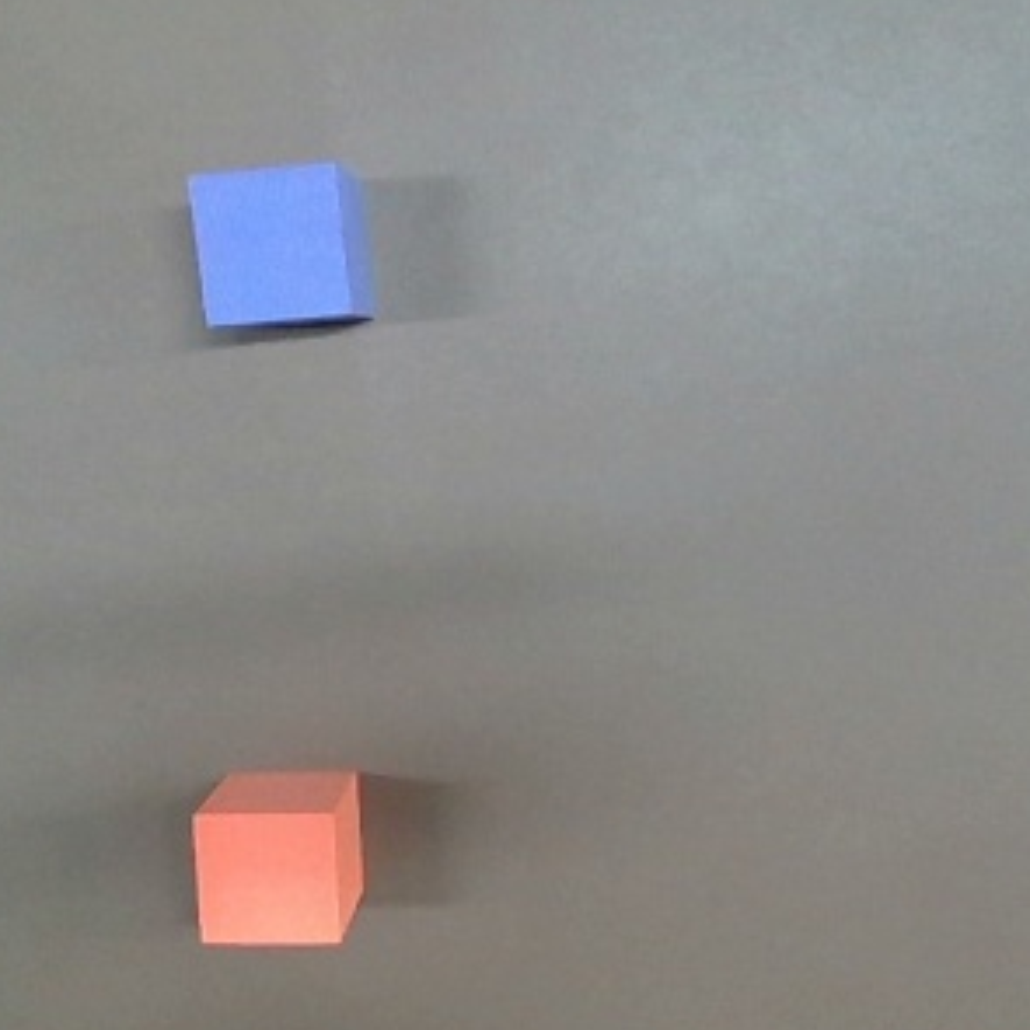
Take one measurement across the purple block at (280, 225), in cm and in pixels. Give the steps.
Actual size: about 6.2 cm
Opposite edges: (275, 165), (289, 325)
Apparent size = sqrt((289 - 275)^2 + (325 - 165)^2) = 161 px
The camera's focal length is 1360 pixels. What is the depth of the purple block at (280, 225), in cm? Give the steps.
Depth = focal length * actual size / apparent size = 1360 * 6.2 / 161 = 52.4 cm
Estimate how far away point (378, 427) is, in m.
0.61
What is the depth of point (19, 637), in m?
0.63
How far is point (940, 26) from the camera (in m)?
0.57
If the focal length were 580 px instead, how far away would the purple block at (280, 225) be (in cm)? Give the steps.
Depth = focal length * actual size / apparent size = 580 * 6.2 / 161 = 22.3 cm
